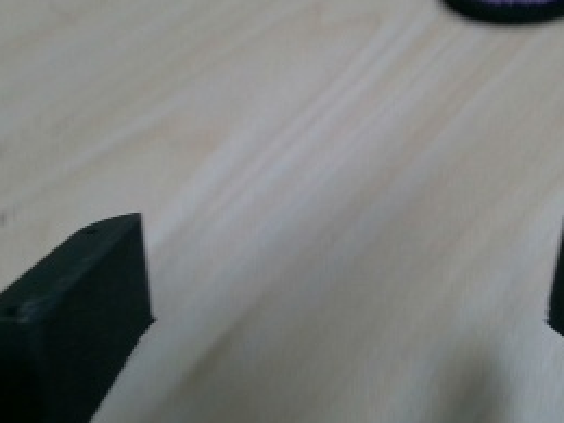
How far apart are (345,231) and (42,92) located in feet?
0.377

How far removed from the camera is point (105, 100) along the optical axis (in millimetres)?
161

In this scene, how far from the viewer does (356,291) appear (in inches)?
4.92

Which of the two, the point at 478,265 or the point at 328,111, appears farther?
the point at 328,111

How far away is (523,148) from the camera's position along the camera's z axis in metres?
0.143

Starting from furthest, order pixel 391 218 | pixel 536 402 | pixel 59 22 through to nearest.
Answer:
pixel 59 22
pixel 391 218
pixel 536 402

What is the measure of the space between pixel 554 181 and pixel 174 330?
118 millimetres

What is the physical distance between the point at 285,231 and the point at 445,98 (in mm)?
72

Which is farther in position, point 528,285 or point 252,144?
point 252,144

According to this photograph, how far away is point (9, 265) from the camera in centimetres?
13.4

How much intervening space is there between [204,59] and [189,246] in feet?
0.238

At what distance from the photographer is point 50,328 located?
64 mm

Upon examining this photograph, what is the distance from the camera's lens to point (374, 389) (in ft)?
0.371

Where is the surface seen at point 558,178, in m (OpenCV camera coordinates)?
(0.084, -0.010, 0.137)

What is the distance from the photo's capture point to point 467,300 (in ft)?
0.399

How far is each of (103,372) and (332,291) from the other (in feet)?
0.212

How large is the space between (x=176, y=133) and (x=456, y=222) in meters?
0.091

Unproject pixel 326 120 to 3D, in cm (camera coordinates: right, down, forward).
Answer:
(1.5, -3.0, 15.3)

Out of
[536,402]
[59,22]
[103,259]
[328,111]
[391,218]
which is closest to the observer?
[103,259]

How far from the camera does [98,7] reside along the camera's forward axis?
185mm

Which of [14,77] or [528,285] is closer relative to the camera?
[528,285]

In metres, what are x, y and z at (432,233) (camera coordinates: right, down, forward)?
(0.043, 0.006, 0.132)

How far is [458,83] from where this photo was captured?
0.157 metres
